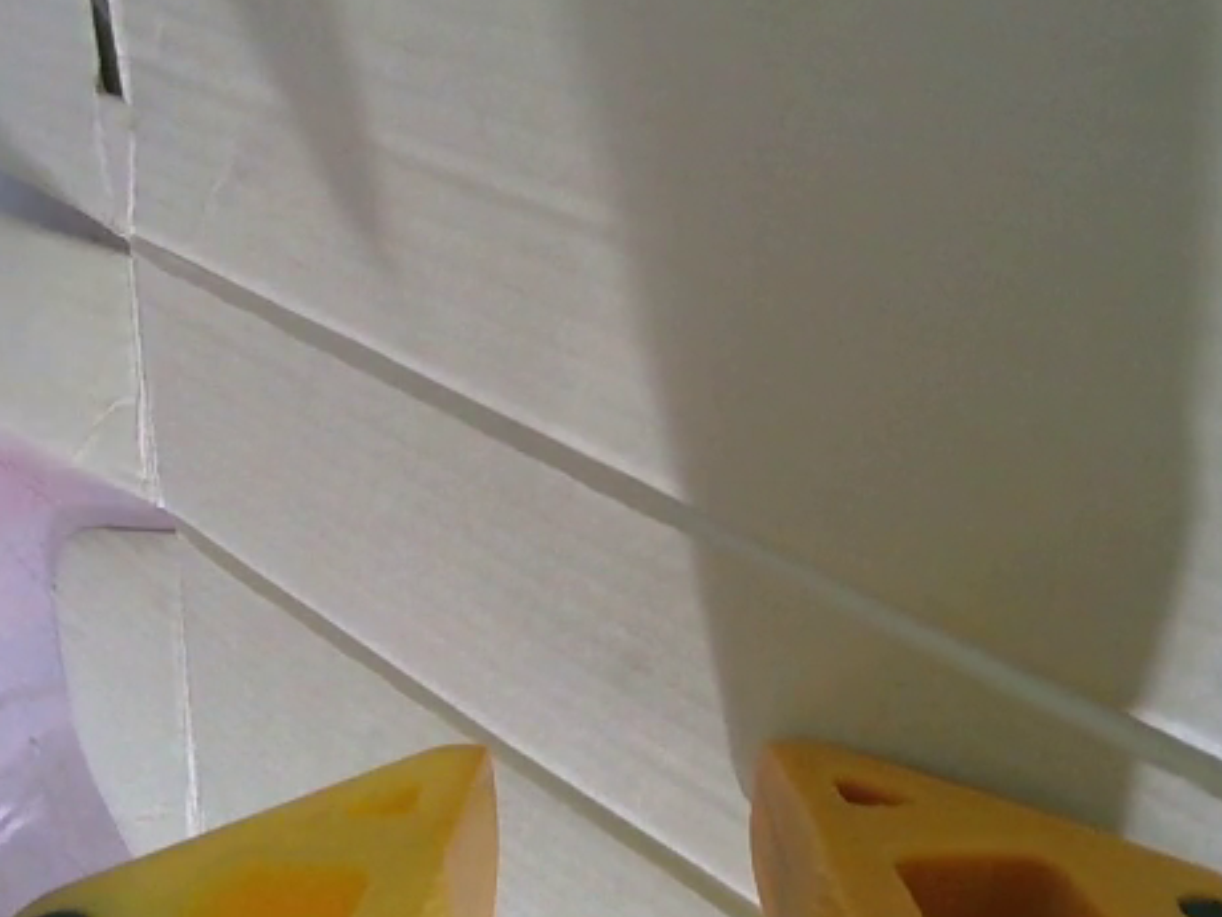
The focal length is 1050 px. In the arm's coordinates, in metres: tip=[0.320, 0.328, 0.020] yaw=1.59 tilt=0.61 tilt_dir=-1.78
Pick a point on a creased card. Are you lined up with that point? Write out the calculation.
Creased card: pixel (838, 166)
Spot straight below the gripper: (671, 757)
Error right in the image ≈ 0.015 m
Error up in the image ≈ 0.056 m
Image right, in the arm's axes = (cos(yaw), sin(yaw)) = (cos(1.59), sin(1.59)) = (-0.019, 1.000)
Image up, in the arm's axes = (-sin(yaw), cos(yaw)) = (-1.000, -0.019)
Move = error right · image right + error up · image up = 0.015 · (-0.019, 1.000) + 0.056 · (-1.000, -0.019) = (-0.056, 0.014) m
Goal = tip + move = (0.320, 0.328) + (-0.056, 0.014) = (0.264, 0.342) m
Distance to move = √((-0.056)² + 0.014²) = 0.058 m
Lined up (within 0.02 m)? 0.058 ≥ 0.02, so no
